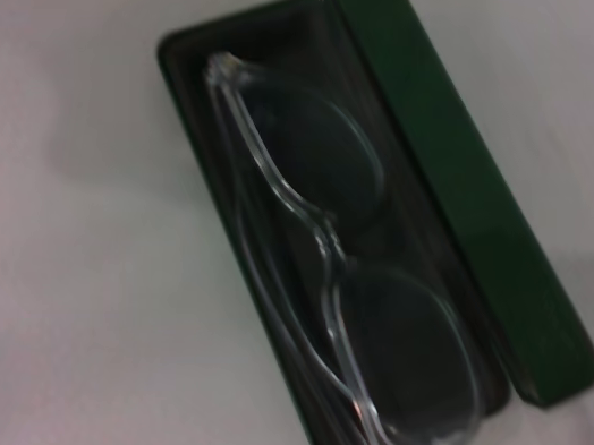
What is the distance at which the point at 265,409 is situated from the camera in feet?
0.759

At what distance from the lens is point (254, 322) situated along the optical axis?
240mm

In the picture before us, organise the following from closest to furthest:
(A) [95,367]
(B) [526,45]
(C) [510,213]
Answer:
(C) [510,213] → (A) [95,367] → (B) [526,45]

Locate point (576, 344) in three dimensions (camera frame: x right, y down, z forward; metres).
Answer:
(0.067, 0.029, 0.162)

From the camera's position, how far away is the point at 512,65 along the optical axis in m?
0.271

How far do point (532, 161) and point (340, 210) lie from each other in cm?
7.9

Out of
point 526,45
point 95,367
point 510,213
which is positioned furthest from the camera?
point 526,45

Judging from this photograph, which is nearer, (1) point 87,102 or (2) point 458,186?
(2) point 458,186

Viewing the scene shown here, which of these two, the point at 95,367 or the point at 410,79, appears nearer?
the point at 410,79

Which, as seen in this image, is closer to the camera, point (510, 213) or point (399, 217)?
point (510, 213)

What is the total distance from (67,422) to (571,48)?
23.3cm

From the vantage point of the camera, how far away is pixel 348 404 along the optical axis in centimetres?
22.1

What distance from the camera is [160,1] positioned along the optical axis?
0.909 feet

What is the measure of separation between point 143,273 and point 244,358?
46 mm

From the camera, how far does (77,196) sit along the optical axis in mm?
251

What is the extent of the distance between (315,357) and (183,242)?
2.52 inches

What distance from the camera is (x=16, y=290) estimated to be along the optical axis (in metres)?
0.240

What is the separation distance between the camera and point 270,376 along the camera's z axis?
234 millimetres

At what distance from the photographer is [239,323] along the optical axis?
0.240 metres

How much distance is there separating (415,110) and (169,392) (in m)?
0.126

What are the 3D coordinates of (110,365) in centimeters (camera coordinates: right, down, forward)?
(-6.2, 4.8, 23.4)

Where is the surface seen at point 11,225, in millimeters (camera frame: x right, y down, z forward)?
(-99, 1, 247)

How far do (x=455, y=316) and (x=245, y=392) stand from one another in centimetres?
7.5
